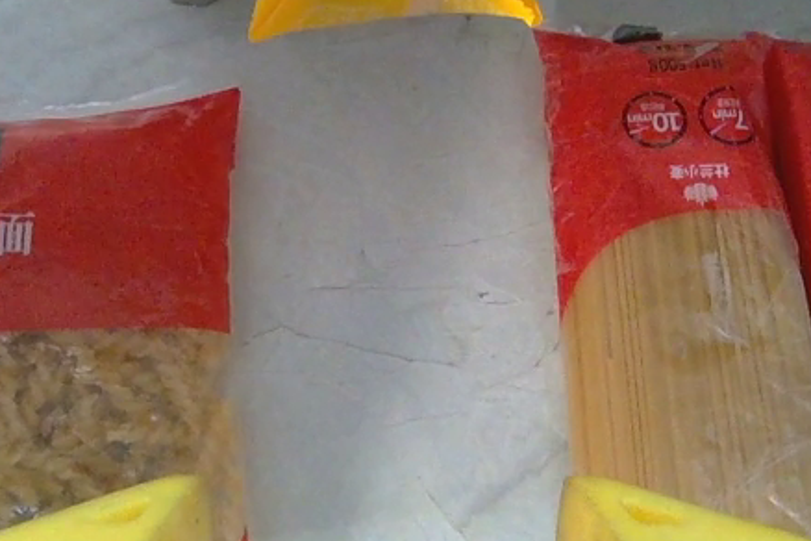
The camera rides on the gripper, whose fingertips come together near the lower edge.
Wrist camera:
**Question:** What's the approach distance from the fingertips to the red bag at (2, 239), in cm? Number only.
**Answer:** 11.3

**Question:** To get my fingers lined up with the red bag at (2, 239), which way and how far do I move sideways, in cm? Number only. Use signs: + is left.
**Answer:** 10.5

